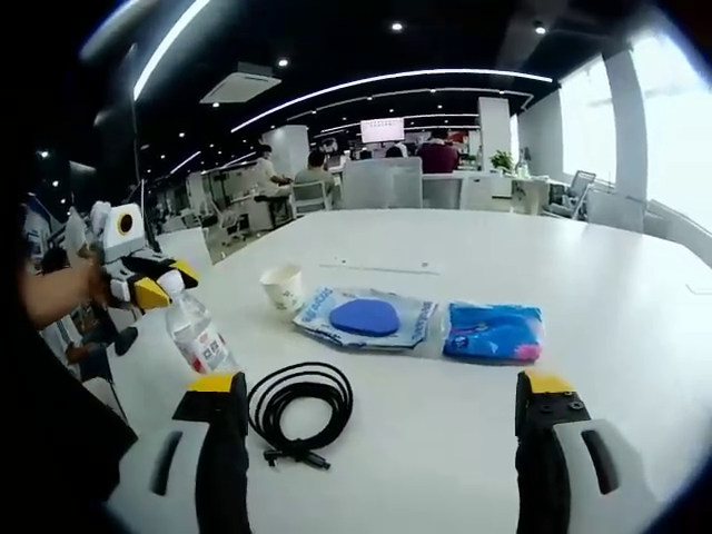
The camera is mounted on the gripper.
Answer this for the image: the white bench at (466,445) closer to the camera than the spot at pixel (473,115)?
Yep.

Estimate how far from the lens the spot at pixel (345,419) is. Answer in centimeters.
21.2

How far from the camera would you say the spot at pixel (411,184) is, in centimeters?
116.3

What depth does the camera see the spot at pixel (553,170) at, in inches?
118.6

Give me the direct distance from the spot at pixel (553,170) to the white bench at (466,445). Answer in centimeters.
464.6

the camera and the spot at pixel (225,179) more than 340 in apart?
Nope.

